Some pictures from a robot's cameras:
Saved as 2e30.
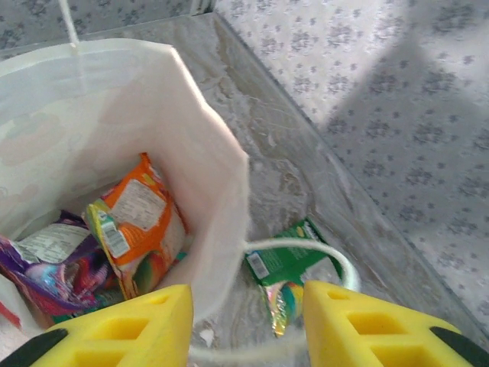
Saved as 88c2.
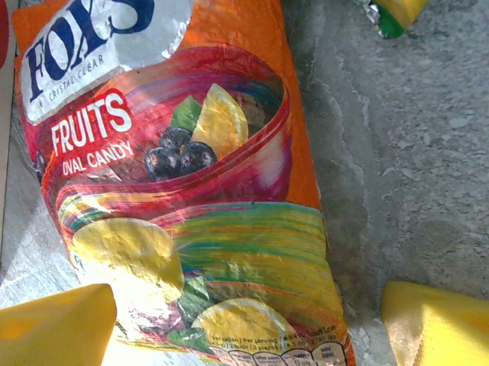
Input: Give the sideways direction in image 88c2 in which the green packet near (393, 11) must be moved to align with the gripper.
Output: left
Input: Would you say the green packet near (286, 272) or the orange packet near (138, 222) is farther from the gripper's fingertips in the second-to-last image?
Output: the green packet
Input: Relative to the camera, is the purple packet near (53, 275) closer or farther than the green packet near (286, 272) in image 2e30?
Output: closer
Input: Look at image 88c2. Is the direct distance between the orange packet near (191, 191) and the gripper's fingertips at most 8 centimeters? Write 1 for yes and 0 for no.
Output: 1
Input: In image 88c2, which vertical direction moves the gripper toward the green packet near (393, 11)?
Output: up
